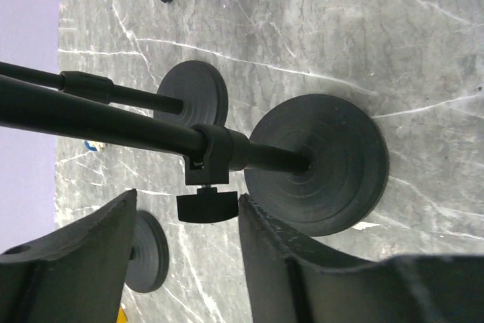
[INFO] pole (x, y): (83,122)
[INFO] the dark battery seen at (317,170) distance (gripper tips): Not visible
